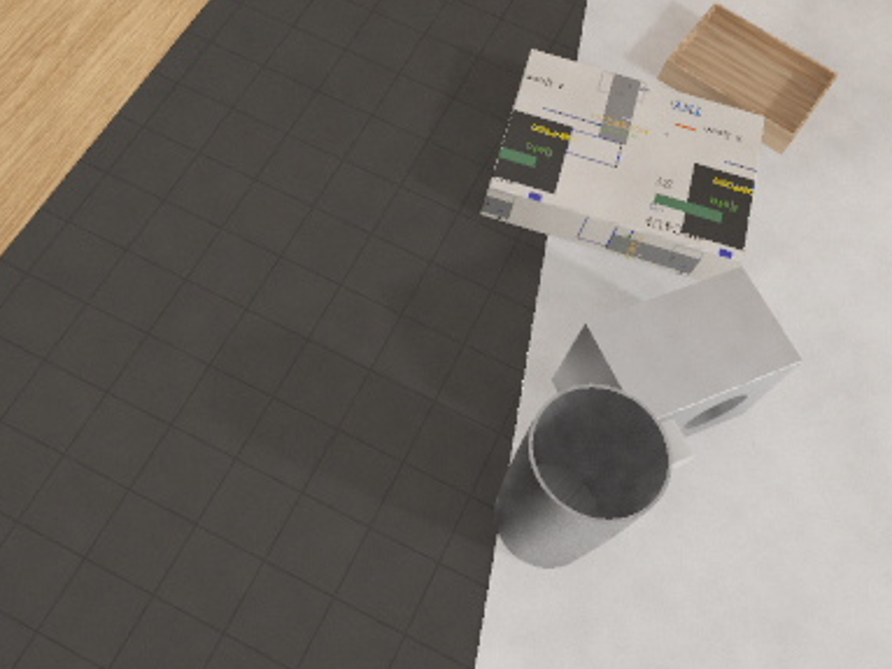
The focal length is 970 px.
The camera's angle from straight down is 27°.
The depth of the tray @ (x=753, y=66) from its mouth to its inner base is 1.4 cm.
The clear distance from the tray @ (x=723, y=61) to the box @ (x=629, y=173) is 0.9 cm.
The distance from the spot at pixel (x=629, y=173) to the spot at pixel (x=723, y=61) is 12.5 cm.
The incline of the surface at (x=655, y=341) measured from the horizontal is 0°.
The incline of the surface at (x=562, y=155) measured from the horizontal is 0°.
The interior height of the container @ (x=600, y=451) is 8.1 cm.
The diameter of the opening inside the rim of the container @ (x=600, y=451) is 4.9 cm.
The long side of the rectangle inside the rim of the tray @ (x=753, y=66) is 7.6 cm.
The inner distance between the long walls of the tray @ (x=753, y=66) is 5.4 cm.
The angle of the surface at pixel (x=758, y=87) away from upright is 90°.
